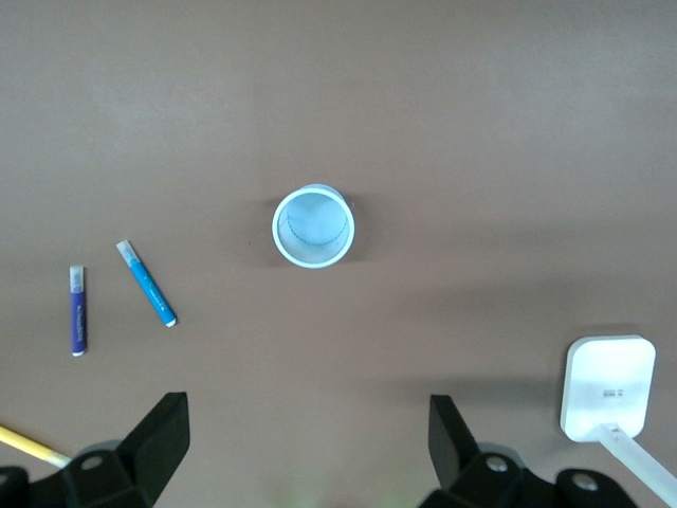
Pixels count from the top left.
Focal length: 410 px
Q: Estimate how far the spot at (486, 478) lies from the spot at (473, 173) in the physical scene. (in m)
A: approximately 0.480 m
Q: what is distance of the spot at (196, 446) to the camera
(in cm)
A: approximately 63.0 cm
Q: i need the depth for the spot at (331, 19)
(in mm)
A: approximately 486 mm
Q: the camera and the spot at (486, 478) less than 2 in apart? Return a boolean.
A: false
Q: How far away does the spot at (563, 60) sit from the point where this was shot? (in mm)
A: approximately 497 mm
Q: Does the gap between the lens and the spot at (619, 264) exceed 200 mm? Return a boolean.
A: true
